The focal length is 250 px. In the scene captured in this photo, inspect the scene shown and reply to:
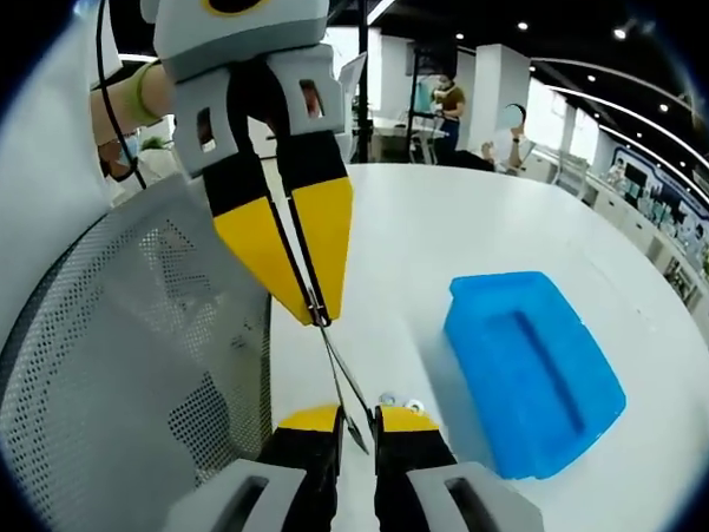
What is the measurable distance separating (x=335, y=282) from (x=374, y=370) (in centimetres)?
13.2

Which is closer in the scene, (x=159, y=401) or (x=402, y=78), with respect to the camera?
(x=159, y=401)

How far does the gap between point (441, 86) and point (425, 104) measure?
2.714 ft

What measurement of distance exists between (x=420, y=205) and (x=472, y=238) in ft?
0.421

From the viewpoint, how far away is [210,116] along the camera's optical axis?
0.072 m

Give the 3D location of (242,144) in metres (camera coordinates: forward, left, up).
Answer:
(0.078, 0.042, 0.046)

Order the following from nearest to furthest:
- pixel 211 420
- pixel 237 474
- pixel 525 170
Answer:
pixel 237 474 → pixel 211 420 → pixel 525 170

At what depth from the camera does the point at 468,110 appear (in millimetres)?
3371

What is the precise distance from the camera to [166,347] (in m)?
0.131

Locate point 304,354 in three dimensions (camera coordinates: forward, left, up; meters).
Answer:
(0.194, 0.041, -0.073)

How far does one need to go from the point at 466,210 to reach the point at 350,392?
405 millimetres

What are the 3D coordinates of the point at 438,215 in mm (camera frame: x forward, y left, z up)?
(415, -146, 91)

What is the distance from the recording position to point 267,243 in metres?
0.075

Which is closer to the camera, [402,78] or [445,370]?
[445,370]

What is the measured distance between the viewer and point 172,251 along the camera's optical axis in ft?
0.535

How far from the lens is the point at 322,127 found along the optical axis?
0.081 m

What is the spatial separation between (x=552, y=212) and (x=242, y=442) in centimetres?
77.9

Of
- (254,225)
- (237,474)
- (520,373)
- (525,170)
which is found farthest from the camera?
(525,170)

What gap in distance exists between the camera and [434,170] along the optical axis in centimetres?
67.5

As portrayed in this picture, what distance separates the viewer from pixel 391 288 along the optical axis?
0.858ft

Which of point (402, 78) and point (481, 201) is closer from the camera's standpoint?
point (481, 201)

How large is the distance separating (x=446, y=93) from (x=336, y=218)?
2.762 m

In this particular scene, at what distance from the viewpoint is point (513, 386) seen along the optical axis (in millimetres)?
160
